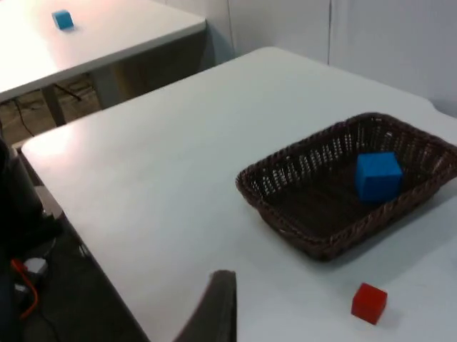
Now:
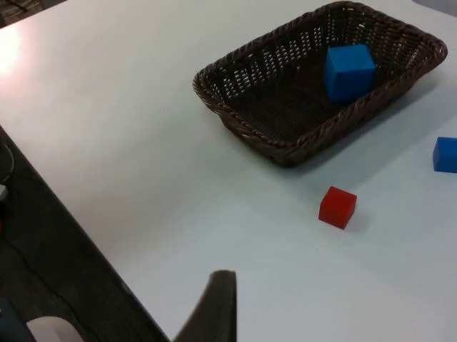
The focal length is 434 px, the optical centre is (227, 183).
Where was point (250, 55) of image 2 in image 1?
[287, 158]
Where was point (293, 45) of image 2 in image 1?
[326, 150]
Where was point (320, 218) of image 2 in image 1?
[352, 312]
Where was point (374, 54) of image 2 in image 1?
[401, 159]
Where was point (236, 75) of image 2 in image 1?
[274, 174]
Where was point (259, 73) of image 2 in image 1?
[295, 172]
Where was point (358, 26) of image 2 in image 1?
[386, 134]
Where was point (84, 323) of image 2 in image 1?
out of view
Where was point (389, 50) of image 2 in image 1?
[415, 156]
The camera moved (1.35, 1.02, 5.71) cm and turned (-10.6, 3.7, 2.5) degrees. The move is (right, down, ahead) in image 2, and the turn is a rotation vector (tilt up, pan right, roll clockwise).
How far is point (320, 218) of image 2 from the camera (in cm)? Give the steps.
Match in image 1: (352, 312)
Lens distortion: small
Corrected for the turn = (352, 312) rotated by (10.6, -3.7, -2.5) degrees = (322, 222)
Disparity in y = 222 − 218 = 4 px, too small to triangulate
Estimated depth ≈ 47.4 cm
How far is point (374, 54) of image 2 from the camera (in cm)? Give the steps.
Match in image 1: (401, 159)
Lens distortion: small
Corrected for the turn = (401, 159) rotated by (10.6, -3.7, -2.5) degrees = (371, 71)
Disparity in y = 71 − 54 = 17 px
Pixels from centre = 71 − 183 = -112 px
Depth = (focal length × move down − pixels from centre × move ahead) ÷ disparity = (434 × 1.02 − (-112) × 5.71) ÷ 17 = (442.68 − (-639.52)) ÷ 17 = 1082.2 ÷ 17 = 63.7 cm
